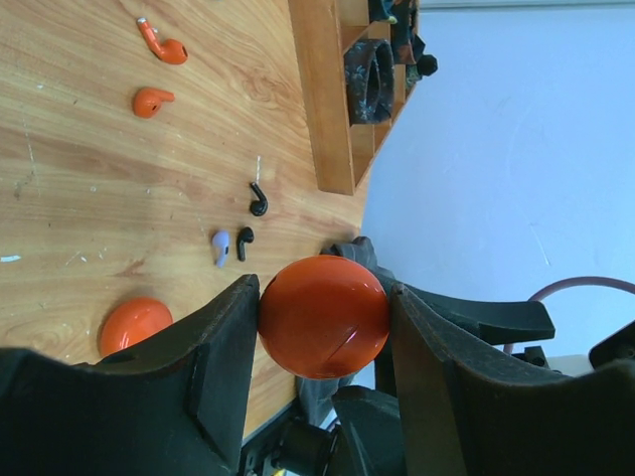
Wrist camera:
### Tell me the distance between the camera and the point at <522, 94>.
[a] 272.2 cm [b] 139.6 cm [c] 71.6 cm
[c] 71.6 cm

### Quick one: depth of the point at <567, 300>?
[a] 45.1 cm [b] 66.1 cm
[b] 66.1 cm

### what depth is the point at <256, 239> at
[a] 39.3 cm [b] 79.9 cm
[a] 39.3 cm

